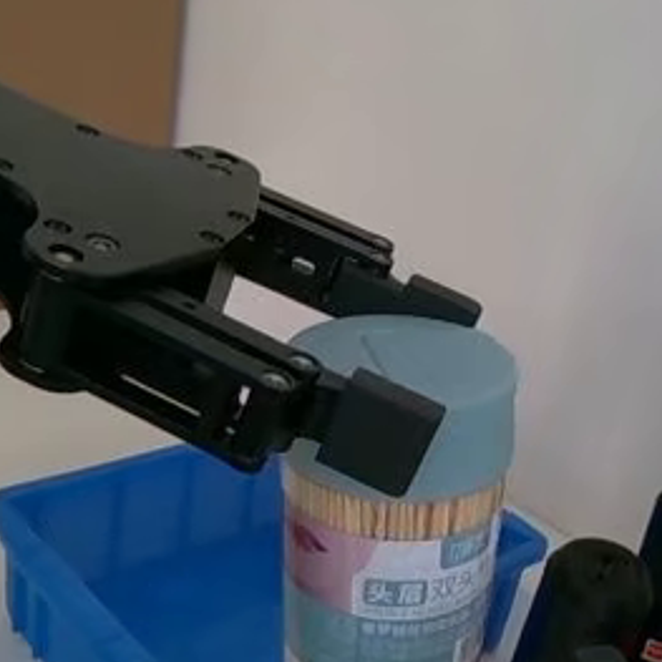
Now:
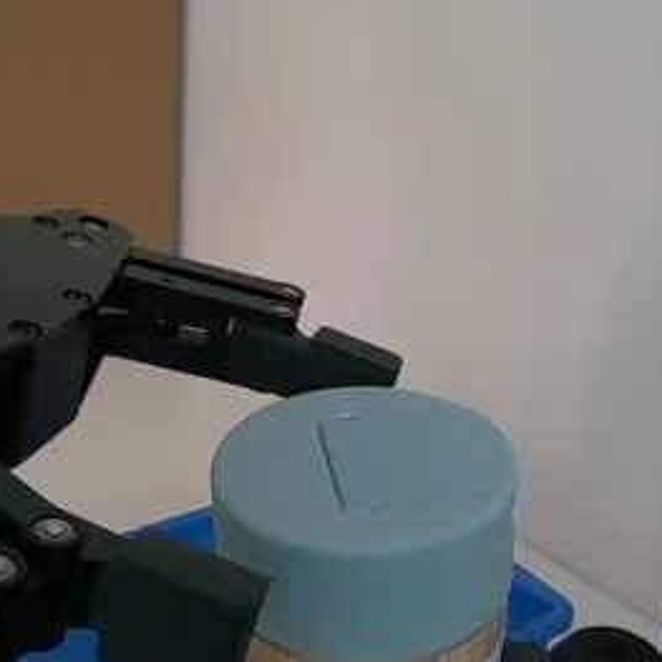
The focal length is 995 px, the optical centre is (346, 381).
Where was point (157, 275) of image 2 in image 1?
[279, 211]
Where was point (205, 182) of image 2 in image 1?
[201, 133]
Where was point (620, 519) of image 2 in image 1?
[585, 469]
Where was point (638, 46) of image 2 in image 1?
[633, 34]
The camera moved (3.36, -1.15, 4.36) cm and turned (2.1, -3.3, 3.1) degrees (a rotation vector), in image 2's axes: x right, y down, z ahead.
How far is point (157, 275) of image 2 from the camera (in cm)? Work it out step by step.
Match in image 1: (279, 211)
Lens distortion: small
With the camera's turn undone = (279, 211) rotated by (-2.1, 3.3, -3.1) degrees = (329, 251)
Parallax in x = 329 - 157 = 172 px
Pixels from centre = 329 - 346 = -17 px
Depth = (focal length * move right - pixels from centre * move ahead) / parallax = (995 * 3.36 - (-17) * 4.36) / 172 = (3343.2 - (-74.12)) / 172 = 3417.32 / 172 = 19.9 cm
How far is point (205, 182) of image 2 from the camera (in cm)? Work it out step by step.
Match in image 1: (201, 133)
Lens distortion: small
With the camera's turn undone = (201, 133) rotated by (-2.1, 3.3, -3.1) degrees = (248, 179)
Parallax in x = 248 - 205 = 43 px
Pixels from centre = 248 - 346 = -98 px
Depth = (focal length * move right - pixels from centre * move ahead) / parallax = (995 * 3.36 - (-98) * 4.36) / 43 = (3343.2 - (-427.28)) / 43 = 3770.48 / 43 = 87.7 cm
